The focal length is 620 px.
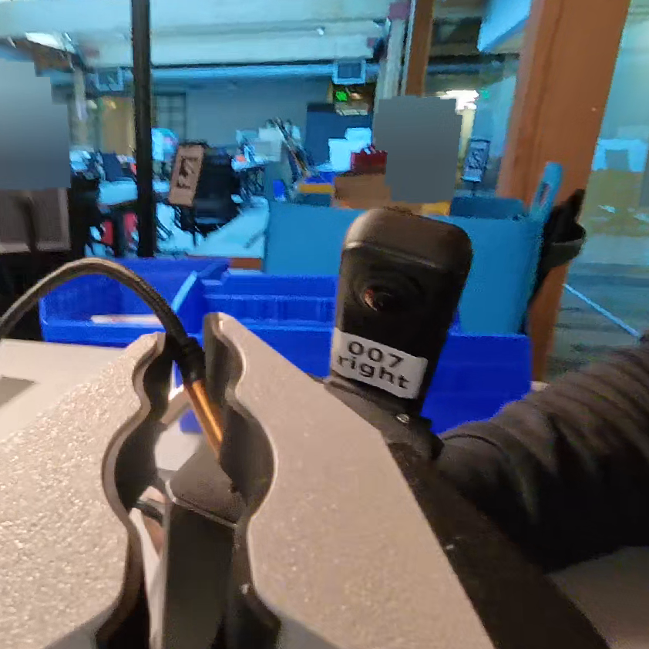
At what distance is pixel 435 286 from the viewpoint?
23.4 centimetres

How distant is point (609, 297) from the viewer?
4.782 metres

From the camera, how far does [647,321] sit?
4344mm

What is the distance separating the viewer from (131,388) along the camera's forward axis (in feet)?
0.342

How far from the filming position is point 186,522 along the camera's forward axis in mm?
129

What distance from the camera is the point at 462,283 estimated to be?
0.234 meters

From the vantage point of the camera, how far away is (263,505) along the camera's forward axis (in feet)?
0.272

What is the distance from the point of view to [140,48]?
4.907ft

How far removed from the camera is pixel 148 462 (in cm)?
10.2
